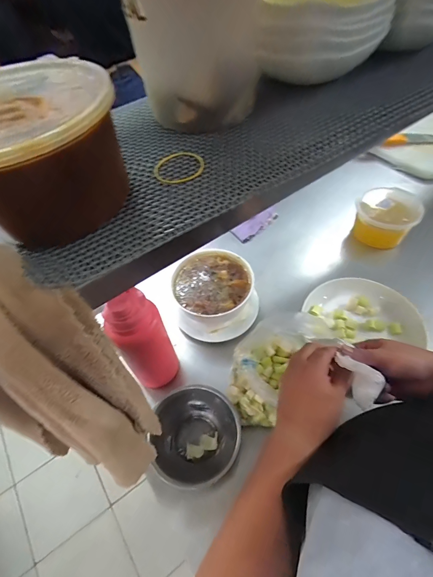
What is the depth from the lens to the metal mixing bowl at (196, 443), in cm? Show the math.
Edge pixels: (195, 385), (195, 490)
Real size across the view ~ 17.6 cm
Apparent size = 490 - 385 = 105 px
Focal length ~ 310 px
Depth = focal length * real size / apparent size = 310 * 17.6 / 105 = 52.0 cm
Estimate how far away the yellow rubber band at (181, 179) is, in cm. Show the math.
Edge pixels: (153, 174), (204, 162)
Real size across the view ~ 5.2 cm
Apparent size = sqrt((204 - 153)**2 + (174 - 162)**2) = 52 px
Depth = focal length * real size / apparent size = 310 * 5.2 / 52 = 31.0 cm
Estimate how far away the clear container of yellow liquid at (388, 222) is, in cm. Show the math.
Edge pixels: (355, 215), (423, 215)
Real size across the view ~ 16.8 cm
Apparent size = 423 - 355 = 68 px
Depth = focal length * real size / apparent size = 310 * 16.8 / 68 = 76.6 cm
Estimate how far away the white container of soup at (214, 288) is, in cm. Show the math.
Edge pixels: (214, 248), (214, 339)
Real size across the view ~ 19.7 cm
Apparent size = 339 - 248 = 91 px
Depth = focal length * real size / apparent size = 310 * 19.7 / 91 = 67.1 cm
